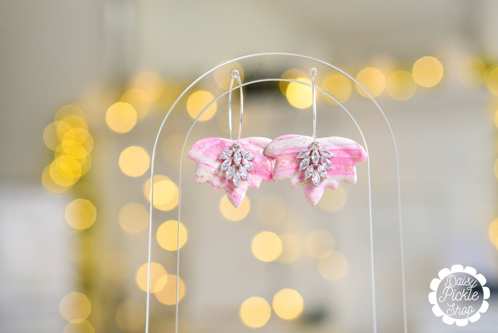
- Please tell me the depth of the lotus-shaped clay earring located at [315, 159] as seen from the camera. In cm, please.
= 21.7
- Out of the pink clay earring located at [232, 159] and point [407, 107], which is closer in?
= pink clay earring located at [232, 159]
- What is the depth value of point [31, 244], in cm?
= 31.8
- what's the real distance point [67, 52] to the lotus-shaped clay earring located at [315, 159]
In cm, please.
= 18.4
